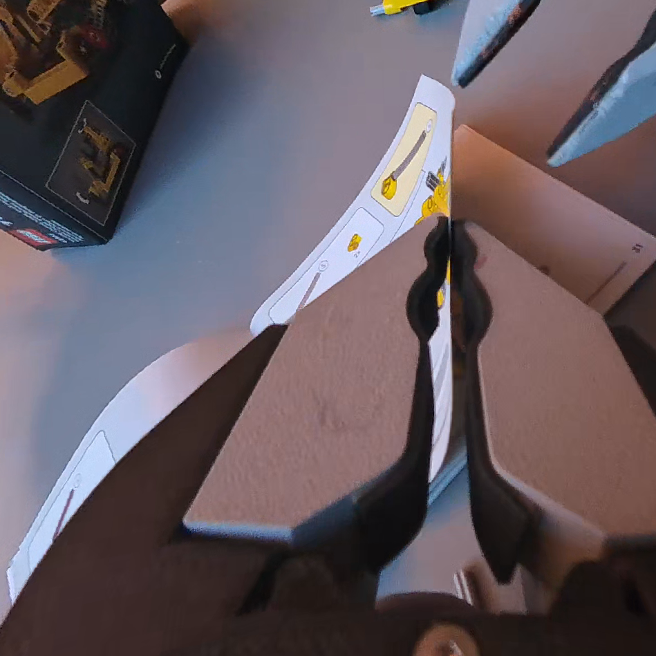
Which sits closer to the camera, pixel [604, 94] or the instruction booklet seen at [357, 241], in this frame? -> Pixel [604, 94]
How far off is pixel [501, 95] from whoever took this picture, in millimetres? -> 218 millimetres
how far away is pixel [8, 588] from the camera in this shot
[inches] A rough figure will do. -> 9 inches
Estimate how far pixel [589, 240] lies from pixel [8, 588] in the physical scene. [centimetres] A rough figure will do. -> 24 centimetres
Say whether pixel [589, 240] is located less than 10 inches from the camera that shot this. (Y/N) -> Y
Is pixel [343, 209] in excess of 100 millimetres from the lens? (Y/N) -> Y
